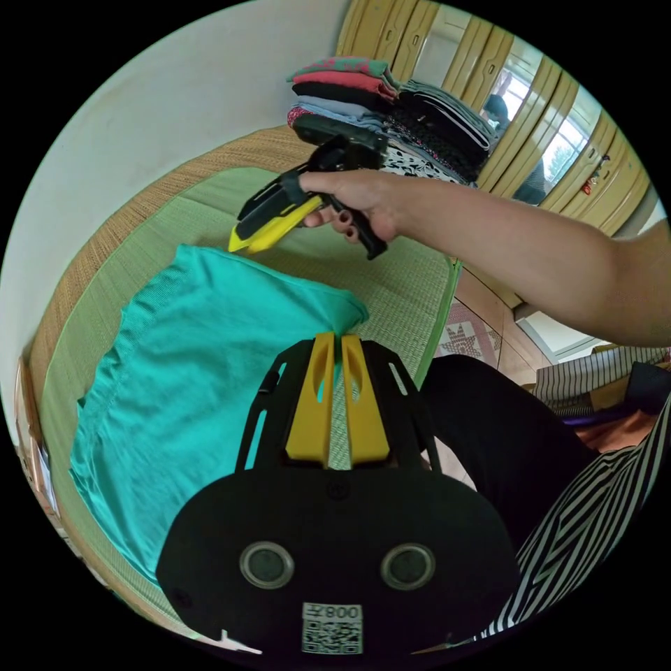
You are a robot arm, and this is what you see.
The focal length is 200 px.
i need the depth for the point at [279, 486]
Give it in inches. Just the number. 1.9
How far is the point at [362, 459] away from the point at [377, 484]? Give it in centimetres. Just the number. 1.4
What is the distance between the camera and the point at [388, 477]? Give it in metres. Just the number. 0.049
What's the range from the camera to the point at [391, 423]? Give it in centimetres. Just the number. 7.2
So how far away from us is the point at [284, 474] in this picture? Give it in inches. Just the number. 2.0
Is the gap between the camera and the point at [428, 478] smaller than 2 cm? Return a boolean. false
